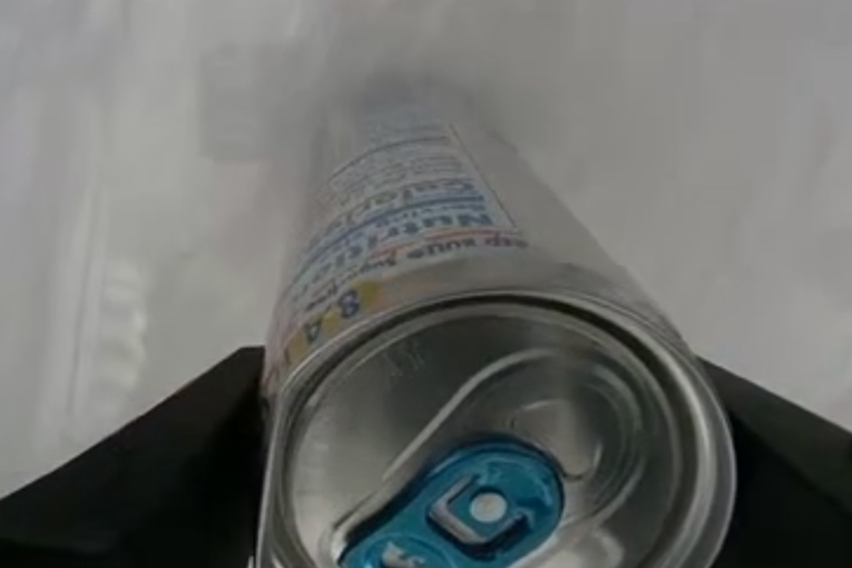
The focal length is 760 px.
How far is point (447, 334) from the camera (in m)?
0.076
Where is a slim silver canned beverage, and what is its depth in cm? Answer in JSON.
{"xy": [501, 458], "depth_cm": 7.7}
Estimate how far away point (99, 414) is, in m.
0.224
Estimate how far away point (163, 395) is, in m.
0.222
